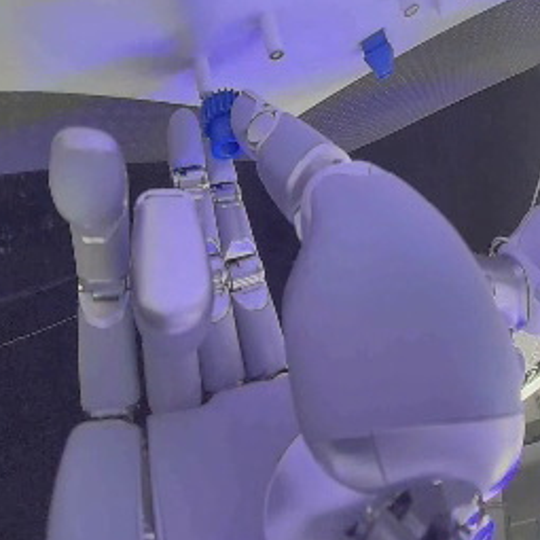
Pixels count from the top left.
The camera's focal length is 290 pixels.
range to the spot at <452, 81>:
33 cm
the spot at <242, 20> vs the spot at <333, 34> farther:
The spot at <333, 34>
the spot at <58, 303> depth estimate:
54 cm
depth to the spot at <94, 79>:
11 cm
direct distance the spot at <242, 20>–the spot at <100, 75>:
7 cm
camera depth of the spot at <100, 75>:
11 cm
